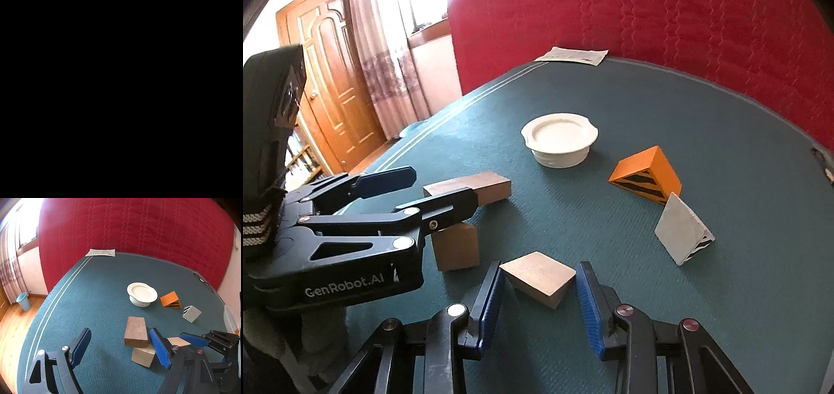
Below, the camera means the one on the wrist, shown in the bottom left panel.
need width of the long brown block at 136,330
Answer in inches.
1.1 in.

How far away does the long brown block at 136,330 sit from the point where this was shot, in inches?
4.5 in.

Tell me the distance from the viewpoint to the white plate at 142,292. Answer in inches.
7.6 in.

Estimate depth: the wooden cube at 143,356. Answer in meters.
0.100 m.

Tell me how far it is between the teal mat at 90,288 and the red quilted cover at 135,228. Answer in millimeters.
440 mm.

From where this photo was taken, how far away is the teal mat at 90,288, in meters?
0.217 m.

